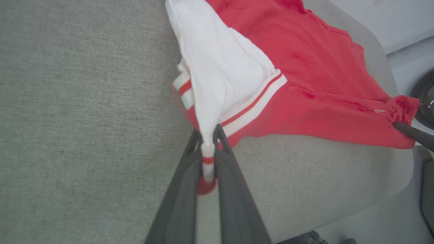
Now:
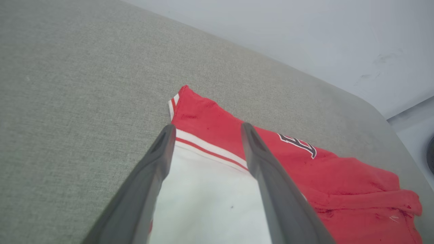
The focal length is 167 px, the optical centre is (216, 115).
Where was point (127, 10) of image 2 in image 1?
out of view
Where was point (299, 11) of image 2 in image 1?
out of view
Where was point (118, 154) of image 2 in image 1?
[97, 73]
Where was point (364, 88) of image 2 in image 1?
[375, 17]
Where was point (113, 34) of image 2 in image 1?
out of view
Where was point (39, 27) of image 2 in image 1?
out of view
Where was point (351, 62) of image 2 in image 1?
out of view
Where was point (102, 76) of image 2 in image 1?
out of view
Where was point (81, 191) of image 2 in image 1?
[64, 111]
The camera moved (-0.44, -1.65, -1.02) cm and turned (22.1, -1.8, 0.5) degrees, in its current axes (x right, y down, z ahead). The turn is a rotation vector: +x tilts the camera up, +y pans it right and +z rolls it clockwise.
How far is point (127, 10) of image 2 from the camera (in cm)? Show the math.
Match in image 1: out of view, so can't triangulate
Depth by eye ≈ 31.4 cm
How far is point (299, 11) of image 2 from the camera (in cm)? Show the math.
Match in image 1: out of view, so can't triangulate
Depth by eye ≈ 50.9 cm
